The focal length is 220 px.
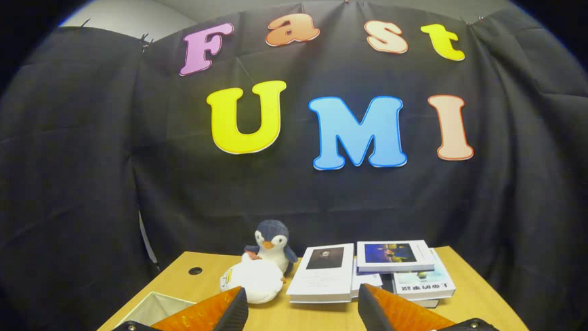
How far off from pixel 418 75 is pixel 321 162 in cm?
59.3

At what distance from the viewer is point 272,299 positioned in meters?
0.492

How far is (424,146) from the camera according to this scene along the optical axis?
75.5 cm

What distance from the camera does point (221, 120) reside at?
871 mm

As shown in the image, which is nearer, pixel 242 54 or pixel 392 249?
pixel 392 249

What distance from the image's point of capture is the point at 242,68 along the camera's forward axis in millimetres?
858

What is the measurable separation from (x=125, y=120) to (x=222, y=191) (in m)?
0.680

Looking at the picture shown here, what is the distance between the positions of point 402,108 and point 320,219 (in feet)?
1.971

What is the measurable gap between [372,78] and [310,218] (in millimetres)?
690

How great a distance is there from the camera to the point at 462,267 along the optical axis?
50.6 centimetres

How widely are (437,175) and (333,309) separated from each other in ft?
2.223

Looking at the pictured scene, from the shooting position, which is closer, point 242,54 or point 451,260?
point 451,260

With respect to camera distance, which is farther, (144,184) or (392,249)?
(144,184)

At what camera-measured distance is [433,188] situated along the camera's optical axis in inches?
29.67

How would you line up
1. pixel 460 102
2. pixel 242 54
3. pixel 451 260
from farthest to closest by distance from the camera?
1. pixel 242 54
2. pixel 460 102
3. pixel 451 260

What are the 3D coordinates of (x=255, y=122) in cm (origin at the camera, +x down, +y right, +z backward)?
(-19.9, -15.0, -86.1)

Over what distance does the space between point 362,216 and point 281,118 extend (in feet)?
1.759

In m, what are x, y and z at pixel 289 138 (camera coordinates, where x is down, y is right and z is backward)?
(-0.121, -0.017, -0.841)

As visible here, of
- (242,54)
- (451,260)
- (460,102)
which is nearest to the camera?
(451,260)

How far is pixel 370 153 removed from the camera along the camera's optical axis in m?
0.796

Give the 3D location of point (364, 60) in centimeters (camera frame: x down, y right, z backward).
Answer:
(-50.1, 27.3, -77.9)

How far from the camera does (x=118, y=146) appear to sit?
2.700ft

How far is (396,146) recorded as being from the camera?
775 millimetres
